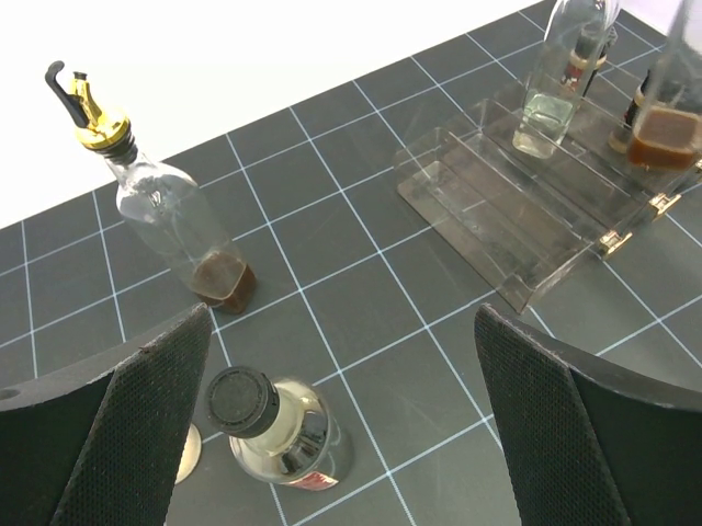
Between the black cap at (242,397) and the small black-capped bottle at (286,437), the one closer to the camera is the black cap.
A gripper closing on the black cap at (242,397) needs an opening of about 0.034m.
